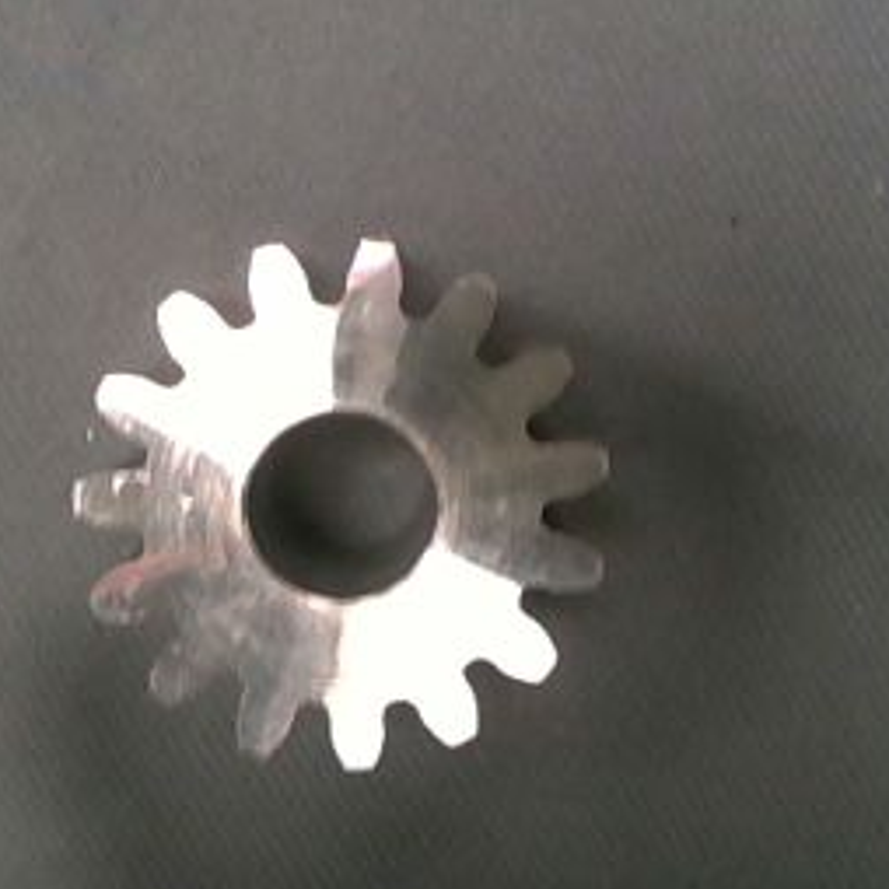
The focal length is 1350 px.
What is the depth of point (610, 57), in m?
0.127
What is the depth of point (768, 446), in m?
0.130
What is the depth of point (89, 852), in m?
0.131
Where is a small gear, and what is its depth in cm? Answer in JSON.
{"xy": [302, 638], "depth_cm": 12.3}
